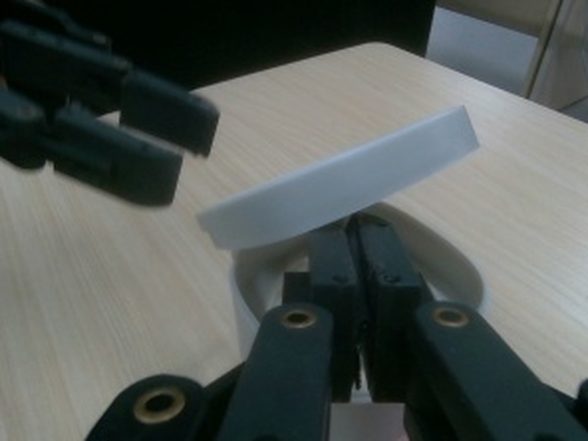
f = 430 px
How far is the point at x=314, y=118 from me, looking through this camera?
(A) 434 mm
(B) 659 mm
A
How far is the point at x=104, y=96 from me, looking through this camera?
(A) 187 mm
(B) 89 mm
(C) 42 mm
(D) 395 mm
A
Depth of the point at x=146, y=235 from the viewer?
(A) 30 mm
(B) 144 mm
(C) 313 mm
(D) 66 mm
C
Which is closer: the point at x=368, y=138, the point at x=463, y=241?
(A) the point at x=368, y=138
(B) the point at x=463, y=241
B
